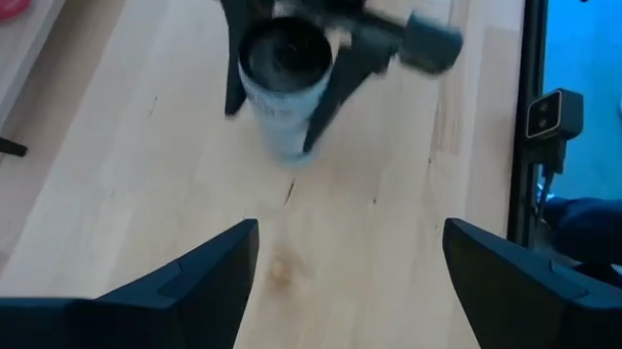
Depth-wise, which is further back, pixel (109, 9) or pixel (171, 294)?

pixel (109, 9)

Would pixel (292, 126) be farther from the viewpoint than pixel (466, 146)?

no

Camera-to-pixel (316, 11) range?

200 mm

